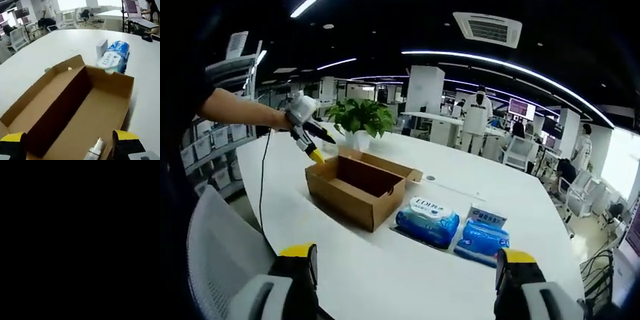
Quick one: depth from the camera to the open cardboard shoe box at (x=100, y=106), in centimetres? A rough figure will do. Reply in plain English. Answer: Looks like 29 cm.
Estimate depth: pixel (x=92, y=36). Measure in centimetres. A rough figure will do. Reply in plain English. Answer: Its depth is about 75 cm.
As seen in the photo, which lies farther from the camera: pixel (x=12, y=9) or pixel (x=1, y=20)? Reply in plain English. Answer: Farther: pixel (x=12, y=9)
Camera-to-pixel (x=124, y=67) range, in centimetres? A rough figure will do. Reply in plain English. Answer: Roughly 40 cm.
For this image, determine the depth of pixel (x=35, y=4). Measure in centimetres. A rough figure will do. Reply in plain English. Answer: Its depth is about 465 cm.
